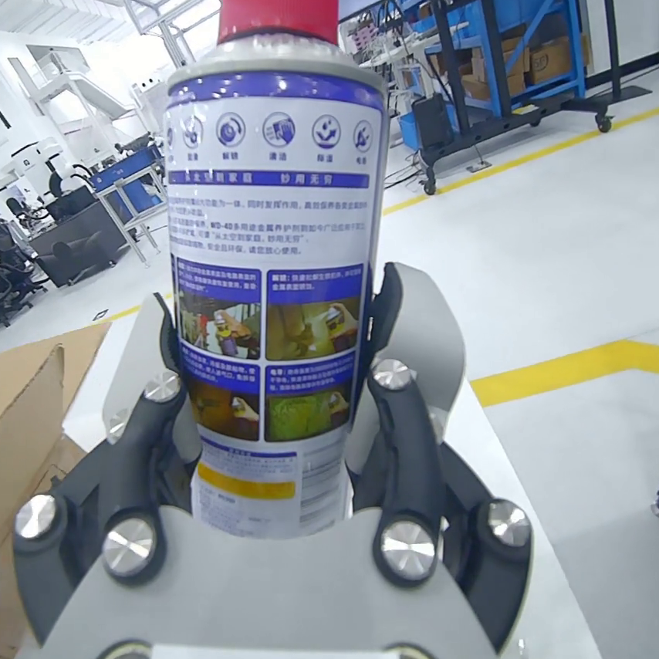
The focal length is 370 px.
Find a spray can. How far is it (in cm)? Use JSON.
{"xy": [268, 272], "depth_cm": 8.6}
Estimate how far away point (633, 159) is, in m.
1.561
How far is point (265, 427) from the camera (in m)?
0.097
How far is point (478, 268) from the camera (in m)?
1.458
